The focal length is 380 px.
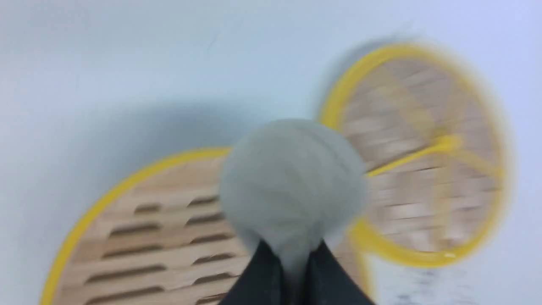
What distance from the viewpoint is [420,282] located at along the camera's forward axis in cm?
38.9

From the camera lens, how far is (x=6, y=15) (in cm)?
31.1

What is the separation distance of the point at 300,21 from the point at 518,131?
0.307 meters

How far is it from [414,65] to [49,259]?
385mm

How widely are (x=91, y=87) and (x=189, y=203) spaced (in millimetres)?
132

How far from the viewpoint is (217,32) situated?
0.370m

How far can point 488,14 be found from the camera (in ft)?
1.639

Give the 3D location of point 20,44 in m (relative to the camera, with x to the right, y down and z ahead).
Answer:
(-0.206, -0.092, 0.312)

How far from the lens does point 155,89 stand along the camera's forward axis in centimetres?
34.2

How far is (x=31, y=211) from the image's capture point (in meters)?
0.295

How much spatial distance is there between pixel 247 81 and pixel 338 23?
0.424ft

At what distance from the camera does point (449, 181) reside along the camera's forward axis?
0.393 metres

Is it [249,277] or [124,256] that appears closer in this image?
[249,277]

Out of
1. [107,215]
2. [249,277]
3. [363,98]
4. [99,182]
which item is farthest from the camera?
[363,98]

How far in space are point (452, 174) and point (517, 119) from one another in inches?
6.39

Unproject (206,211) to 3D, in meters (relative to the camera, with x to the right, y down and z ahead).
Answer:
(-0.054, 0.044, 0.308)

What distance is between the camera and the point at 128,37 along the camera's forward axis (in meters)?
0.342

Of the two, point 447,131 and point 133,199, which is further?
point 447,131

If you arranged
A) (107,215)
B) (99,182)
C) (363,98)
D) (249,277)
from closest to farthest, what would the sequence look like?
(249,277) < (107,215) < (99,182) < (363,98)

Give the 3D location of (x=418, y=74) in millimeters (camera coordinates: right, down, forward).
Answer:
(154, -88, 407)

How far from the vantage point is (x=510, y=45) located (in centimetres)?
50.3

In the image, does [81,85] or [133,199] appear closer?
[133,199]

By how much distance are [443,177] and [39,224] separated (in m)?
0.366
